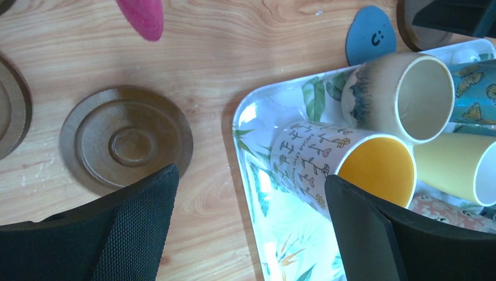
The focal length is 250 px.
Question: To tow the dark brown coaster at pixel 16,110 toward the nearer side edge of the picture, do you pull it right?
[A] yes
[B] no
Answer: B

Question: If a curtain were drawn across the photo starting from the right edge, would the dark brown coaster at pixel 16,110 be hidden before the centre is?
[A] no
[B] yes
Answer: A

